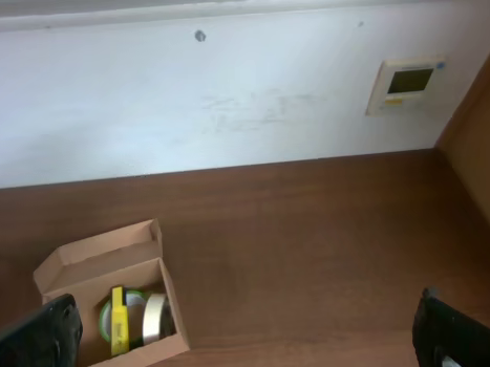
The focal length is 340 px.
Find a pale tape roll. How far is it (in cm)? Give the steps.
Pixel: (158, 321)
Endpoints: (158, 294), (158, 339)
Size in the image = 339 - 294 = 45 px
Actual size ≈ 6.7 cm
Distance from the camera = focal length · actual size / size in the image = 340 · 6.7 / 45 = 50.6 cm
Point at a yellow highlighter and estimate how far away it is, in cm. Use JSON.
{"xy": [119, 305], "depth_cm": 55.6}
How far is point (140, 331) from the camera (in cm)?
55.4
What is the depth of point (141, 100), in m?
0.659
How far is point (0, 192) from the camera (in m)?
0.794
